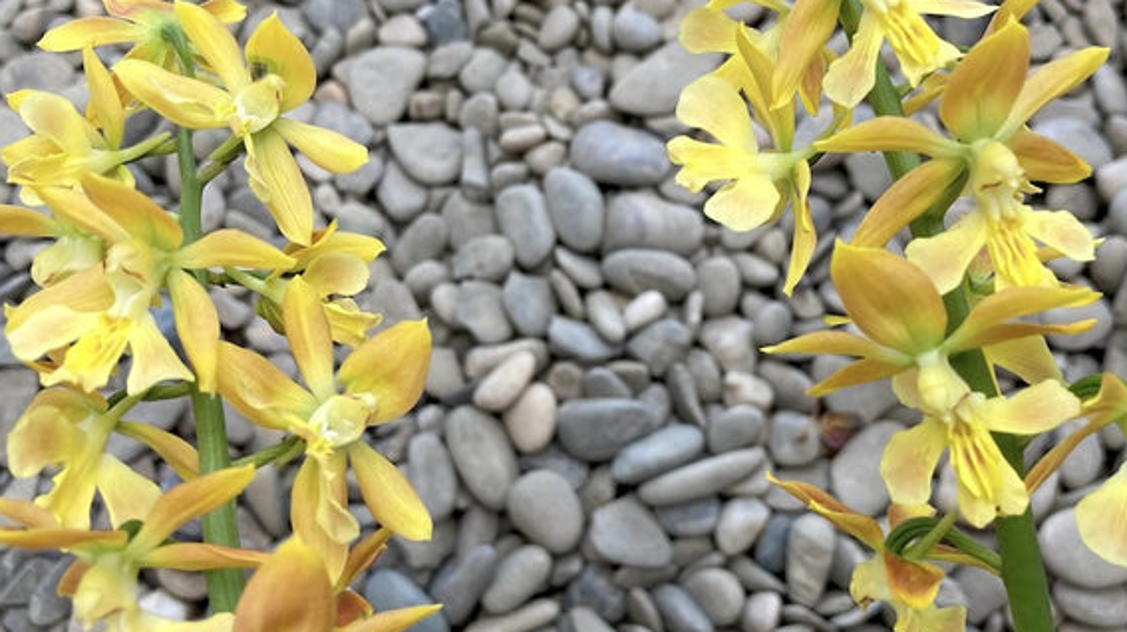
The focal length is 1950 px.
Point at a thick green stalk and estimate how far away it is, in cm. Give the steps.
Position in the image: (209, 402)
Edges: (181, 128), (225, 609)
Size in pixels = √((225 - 181)² + (609 - 128)²) = 483 px
Physical size ≈ 7.6 cm
Depth = focal length · physical size / size in pixels = 1950 · 7.6 / 483 = 30.7 cm
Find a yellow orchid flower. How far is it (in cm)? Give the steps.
Position in the image: (923, 320)
Edges: (764, 348), (1086, 324)
Size in pixels = √((1086 - 764)² + (348 - 324)²) = 323 px
Physical size ≈ 4.9 cm
Depth = focal length · physical size / size in pixels = 1950 · 4.9 / 323 = 29.6 cm
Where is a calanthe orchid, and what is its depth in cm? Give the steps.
Position in the image: (935, 378)
Edges: (835, 247), (1026, 497)
Size in pixels = √((1026 - 835)² + (497 - 247)²) = 315 px
Physical size ≈ 4.8 cm
Depth = focal length · physical size / size in pixels = 1950 · 4.8 / 315 = 29.7 cm
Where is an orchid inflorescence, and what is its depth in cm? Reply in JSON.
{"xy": [939, 156], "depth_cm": 30.6}
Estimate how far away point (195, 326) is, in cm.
30.1
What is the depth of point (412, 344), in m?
0.306
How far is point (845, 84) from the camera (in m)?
0.307
